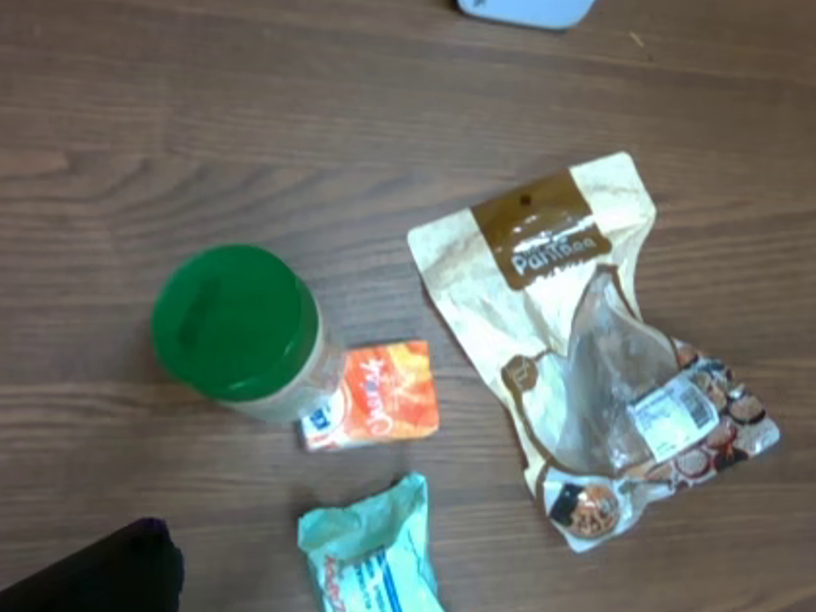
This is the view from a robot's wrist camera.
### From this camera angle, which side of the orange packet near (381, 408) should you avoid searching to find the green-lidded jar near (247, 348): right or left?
Right.

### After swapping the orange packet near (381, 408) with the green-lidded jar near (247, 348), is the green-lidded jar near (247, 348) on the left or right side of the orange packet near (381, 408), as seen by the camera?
Right.

